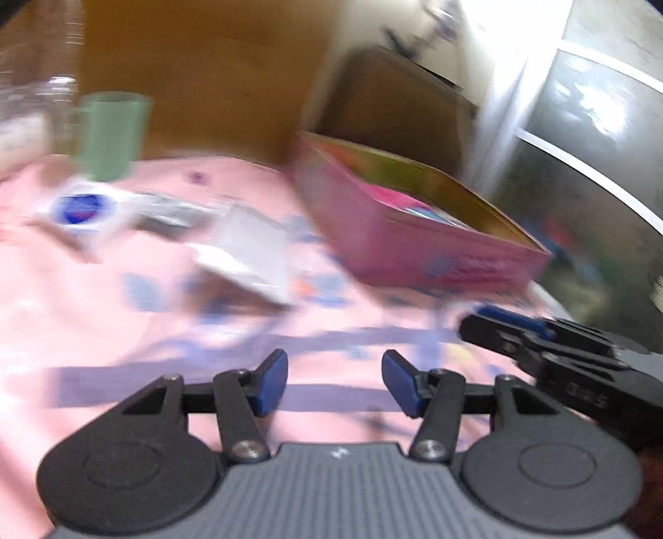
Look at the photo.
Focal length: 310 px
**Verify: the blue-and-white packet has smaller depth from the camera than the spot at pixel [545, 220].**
Yes.

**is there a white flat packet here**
Yes.

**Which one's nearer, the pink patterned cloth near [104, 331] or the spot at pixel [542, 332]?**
the pink patterned cloth near [104, 331]

